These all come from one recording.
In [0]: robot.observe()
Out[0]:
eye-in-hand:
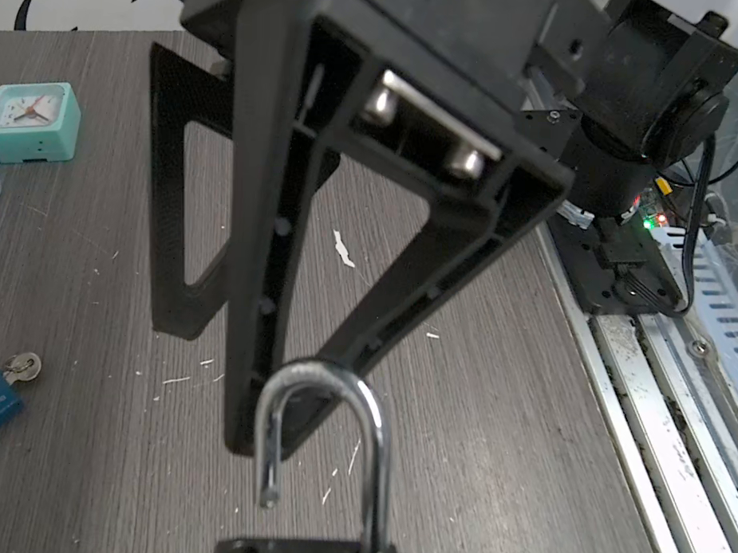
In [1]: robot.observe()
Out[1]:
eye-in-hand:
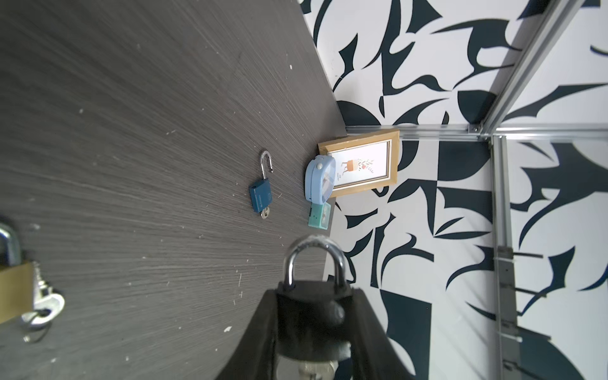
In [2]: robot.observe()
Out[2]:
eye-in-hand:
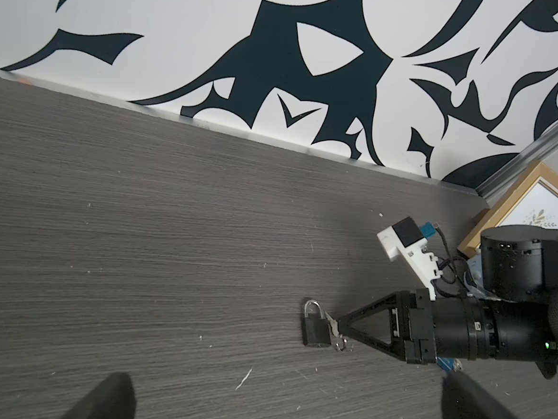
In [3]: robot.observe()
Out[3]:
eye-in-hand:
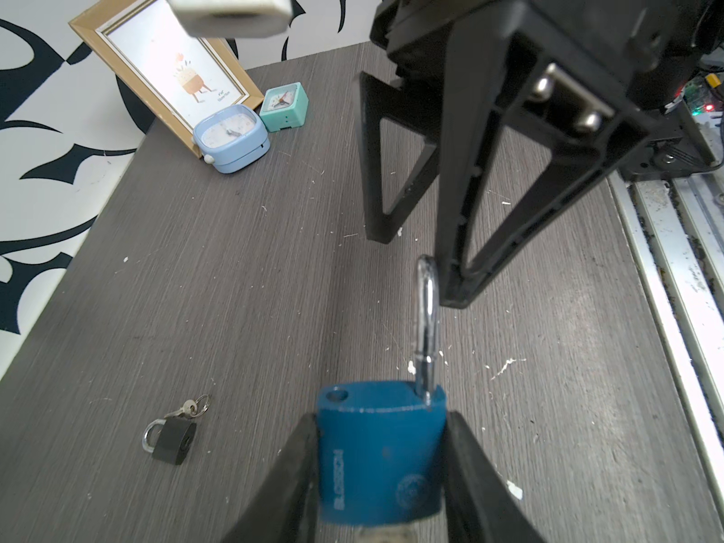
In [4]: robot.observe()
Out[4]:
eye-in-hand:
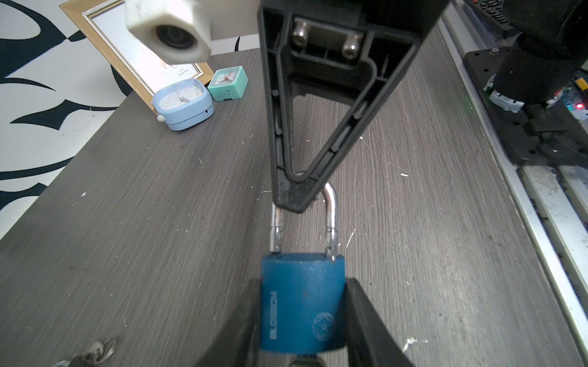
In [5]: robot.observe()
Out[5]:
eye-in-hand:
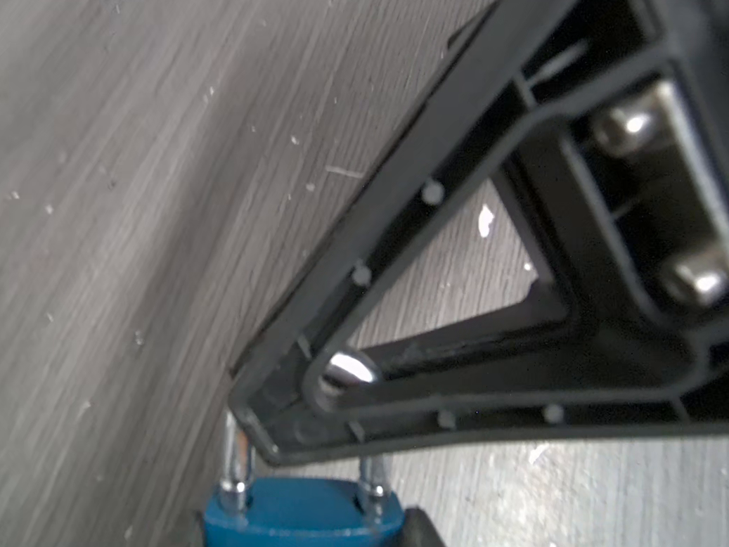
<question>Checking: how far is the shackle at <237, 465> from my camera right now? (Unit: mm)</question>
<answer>87 mm</answer>
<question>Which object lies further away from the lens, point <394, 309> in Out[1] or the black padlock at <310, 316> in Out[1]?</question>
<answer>point <394, 309> in Out[1]</answer>
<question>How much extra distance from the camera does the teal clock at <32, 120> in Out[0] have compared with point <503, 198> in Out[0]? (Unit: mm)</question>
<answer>286 mm</answer>
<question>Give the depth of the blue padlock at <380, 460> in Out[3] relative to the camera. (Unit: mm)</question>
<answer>84 mm</answer>
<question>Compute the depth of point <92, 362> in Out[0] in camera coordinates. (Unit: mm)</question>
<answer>324 mm</answer>
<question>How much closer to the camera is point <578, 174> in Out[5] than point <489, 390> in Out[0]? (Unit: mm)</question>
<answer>285 mm</answer>
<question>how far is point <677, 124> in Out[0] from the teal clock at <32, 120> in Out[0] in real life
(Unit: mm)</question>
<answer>459 mm</answer>
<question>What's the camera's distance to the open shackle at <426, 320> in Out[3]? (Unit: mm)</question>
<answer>87 mm</answer>
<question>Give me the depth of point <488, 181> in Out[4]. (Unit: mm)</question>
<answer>222 mm</answer>
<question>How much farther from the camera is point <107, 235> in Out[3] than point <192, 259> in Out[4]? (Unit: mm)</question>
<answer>243 mm</answer>
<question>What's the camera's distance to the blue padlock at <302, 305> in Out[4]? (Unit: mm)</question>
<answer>85 mm</answer>
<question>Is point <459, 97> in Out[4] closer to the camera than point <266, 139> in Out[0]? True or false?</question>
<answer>false</answer>
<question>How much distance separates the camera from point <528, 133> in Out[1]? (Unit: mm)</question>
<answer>597 mm</answer>
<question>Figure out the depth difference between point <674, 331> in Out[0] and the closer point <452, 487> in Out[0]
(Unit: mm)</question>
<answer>83 mm</answer>
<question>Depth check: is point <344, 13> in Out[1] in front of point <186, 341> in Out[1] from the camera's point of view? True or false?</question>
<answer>false</answer>
